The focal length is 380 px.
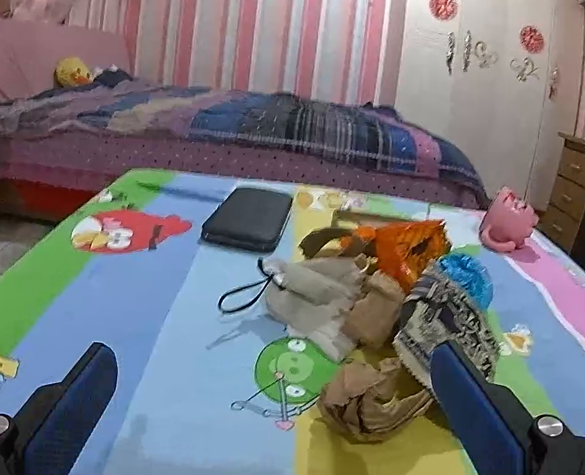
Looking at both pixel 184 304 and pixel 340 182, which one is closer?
pixel 184 304

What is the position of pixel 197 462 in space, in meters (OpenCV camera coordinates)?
(-0.046, 0.114, 0.165)

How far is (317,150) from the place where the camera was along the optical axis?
120.3 centimetres

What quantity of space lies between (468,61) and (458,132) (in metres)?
0.531

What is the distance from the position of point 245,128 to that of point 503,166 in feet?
7.207

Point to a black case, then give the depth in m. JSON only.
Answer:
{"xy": [246, 221], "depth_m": 0.422}

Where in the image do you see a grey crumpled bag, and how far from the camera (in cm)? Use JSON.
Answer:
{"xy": [313, 292], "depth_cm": 28.2}

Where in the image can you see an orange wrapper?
[412,248]

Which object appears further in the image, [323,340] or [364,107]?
[364,107]

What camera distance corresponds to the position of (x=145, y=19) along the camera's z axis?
278.9cm

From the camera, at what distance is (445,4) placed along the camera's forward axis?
2.159 meters

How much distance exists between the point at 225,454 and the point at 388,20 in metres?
3.334

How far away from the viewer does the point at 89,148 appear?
1.226 meters

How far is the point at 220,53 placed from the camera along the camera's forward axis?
2923mm

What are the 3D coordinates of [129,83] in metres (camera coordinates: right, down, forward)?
(-1.197, -1.149, 2.484)

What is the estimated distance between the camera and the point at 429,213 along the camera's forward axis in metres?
0.570

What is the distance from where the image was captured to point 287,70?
2.967 metres

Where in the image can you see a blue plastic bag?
(468, 279)

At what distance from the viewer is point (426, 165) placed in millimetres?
1197

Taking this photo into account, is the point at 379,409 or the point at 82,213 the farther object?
the point at 82,213

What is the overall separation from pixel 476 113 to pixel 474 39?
0.555 meters

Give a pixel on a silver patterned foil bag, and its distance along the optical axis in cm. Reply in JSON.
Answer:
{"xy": [449, 329], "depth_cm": 22.6}
